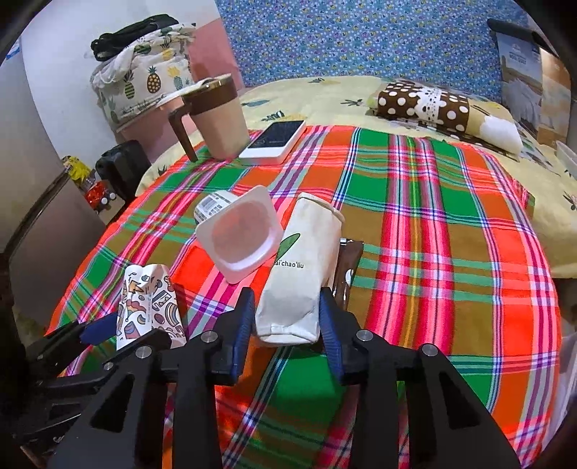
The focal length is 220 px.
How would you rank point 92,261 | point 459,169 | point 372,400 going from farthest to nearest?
point 92,261 → point 459,169 → point 372,400

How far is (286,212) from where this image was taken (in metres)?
0.219

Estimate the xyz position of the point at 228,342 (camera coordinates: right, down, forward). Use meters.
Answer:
(-0.021, 0.039, 0.077)

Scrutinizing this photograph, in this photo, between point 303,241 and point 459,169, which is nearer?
point 303,241

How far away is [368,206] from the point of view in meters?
0.204

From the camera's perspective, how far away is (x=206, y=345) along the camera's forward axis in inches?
2.85

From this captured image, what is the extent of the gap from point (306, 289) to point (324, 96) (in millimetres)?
908

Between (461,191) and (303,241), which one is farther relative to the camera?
(461,191)

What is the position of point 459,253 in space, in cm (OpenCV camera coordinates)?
(15.2, 1.2, 14.6)

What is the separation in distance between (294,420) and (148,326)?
0.112 m

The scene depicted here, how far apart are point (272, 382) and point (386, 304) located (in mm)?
95

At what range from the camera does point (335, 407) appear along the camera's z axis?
0.343ft

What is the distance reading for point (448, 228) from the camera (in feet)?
0.542

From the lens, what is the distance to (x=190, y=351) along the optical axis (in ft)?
0.222

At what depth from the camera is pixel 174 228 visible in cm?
24.9

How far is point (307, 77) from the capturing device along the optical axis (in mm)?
1054

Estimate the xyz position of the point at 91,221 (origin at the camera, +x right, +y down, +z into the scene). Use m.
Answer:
(-0.662, -0.063, 0.560)

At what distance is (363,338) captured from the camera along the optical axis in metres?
0.075

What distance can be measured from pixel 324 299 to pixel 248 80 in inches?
59.89

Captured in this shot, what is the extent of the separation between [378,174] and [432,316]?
0.554ft

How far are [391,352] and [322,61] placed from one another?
1388mm

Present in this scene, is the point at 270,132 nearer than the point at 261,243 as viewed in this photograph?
No

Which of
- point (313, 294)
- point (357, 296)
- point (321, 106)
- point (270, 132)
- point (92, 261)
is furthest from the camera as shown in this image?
point (321, 106)
